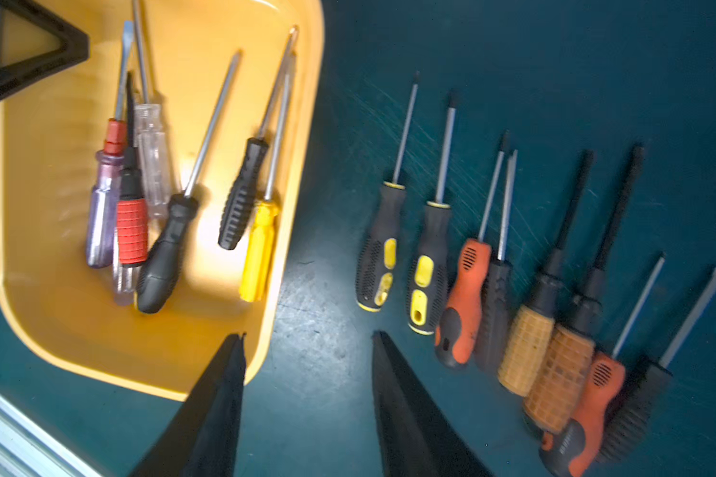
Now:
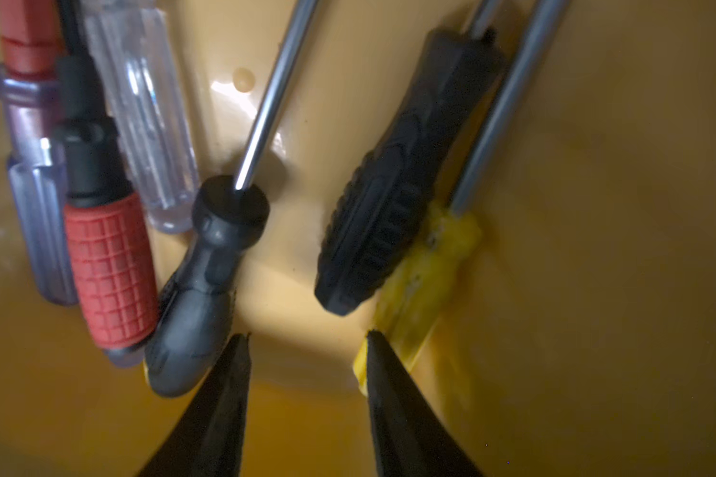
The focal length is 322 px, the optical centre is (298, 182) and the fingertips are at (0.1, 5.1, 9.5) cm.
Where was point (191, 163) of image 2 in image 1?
[168, 189]
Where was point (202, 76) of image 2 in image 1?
[176, 156]
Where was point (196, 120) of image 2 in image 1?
[172, 173]
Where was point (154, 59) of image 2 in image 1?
[159, 148]
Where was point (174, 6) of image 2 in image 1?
[168, 131]
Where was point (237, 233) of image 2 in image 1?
[186, 211]
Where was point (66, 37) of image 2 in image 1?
[129, 140]
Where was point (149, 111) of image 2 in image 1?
[155, 168]
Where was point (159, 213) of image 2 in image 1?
[153, 208]
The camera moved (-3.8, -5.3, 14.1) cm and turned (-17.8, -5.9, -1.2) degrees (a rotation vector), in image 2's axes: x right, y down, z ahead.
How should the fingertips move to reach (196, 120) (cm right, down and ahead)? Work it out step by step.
Match in image 1: (172, 173)
Lens distortion: small, but non-square pixels can throw off triangulation
Estimated depth ~ 10.0 cm
Right of the camera = (x - centre x) * depth / focal length = (196 - 298) * 10.0 / 322 = -3.2 cm
Down from the camera = (y - centre y) * depth / focal length = (120 - 182) * 10.0 / 322 = -1.9 cm
From the fingertips = (right, down, depth) - fingertips = (-3.2, -1.9, 10.0) - (0.1, 5.1, 9.5) = (-3.3, -7.0, 0.5) cm
Would closing now pinch that exact spot? no
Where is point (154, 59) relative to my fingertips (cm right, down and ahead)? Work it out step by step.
Match in image 1: (159, 148)
Lens distortion: small
Corrected for the turn = (159, 148) rotated by (17.8, 5.9, 1.2) degrees = (189, 41)
Parallax in x = 189 - 154 = 35 px
Pixels from centre = 189 - 298 = -109 px
Depth = (focal length * move right - pixels from centre * move ahead) / parallax = (322 * (-3.8) - (-109) * 14.1) / 35 = (-1223.6 - (-1536.9)) / 35 = 313.3 / 35 = 9.0 cm
Right of the camera ~ -4.0 cm
Down from the camera ~ -3.2 cm
From the fingertips = (right, down, depth) - fingertips = (-4.0, -3.2, 9.0) - (0.1, 5.1, 9.5) = (-4.1, -8.3, -0.5) cm
Would closing now pinch that exact spot? no
